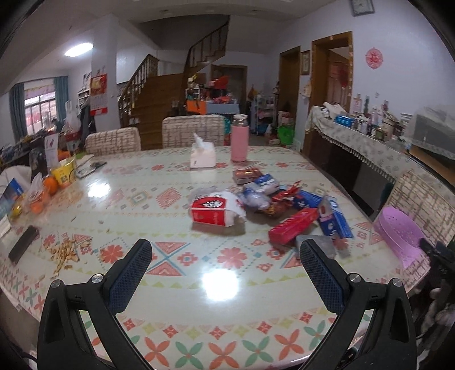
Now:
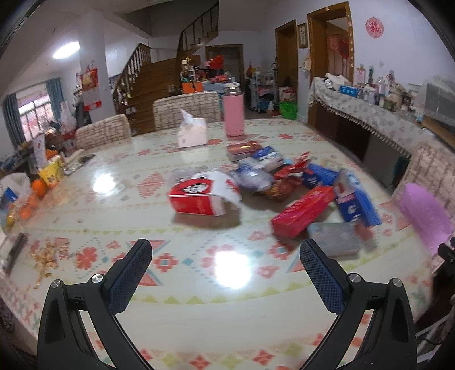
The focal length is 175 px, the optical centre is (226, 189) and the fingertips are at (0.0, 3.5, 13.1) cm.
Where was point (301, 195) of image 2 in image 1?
[292, 215]
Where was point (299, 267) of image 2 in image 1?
[289, 265]
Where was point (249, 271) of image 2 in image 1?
[252, 266]
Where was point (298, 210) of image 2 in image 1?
[289, 225]
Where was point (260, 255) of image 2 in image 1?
[260, 256]
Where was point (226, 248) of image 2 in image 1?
[235, 250]
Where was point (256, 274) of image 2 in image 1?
[257, 269]
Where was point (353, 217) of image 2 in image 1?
[331, 232]
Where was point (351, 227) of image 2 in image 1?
[329, 239]
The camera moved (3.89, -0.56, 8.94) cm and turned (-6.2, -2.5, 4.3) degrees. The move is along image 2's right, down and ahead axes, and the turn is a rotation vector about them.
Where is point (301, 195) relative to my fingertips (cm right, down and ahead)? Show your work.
Match in image 1: (292, 215)
Lens distortion: small
Without the rotation = (292, 215) rotated by (6.2, 2.5, -4.3) degrees = (301, 191)
Shift in y = 191 - 195 = -4 px, too small to triangulate
Depth by eye: about 31.8 cm
Right of the camera: about 14.6 cm
Down from the camera: about 1.3 cm
From the fingertips = (right, down, depth) - fingertips = (14.6, 1.3, 31.8) - (0.0, 3.5, 13.1) = (14.6, -2.2, 18.7) cm
Between the fingers? no
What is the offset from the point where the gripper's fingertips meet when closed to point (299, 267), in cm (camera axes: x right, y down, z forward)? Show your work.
Match in image 1: (289, 265)
Lens distortion: large, but it has little effect on this depth
Without the rotation = (289, 265) rotated by (6.2, 2.5, -4.3) degrees = (300, 239)
Shift in y = 239 - 267 = -28 px
Pixels from centre = 239 - 189 = 50 px
Depth = (focal length * move down - pixels from centre * move ahead) / shift = (175 * (-0.56) - 50 * 8.94) / (-28) = (-98 - 447) / (-28) = -545 / (-28) = 19.5 cm
Right of the camera: about 9.4 cm
Down from the camera: about 10.0 cm
From the fingertips = (right, down, depth) - fingertips = (9.4, 10.0, 19.5) - (0.0, 3.5, 13.1) = (9.4, 6.5, 6.4) cm
Between the fingers? no
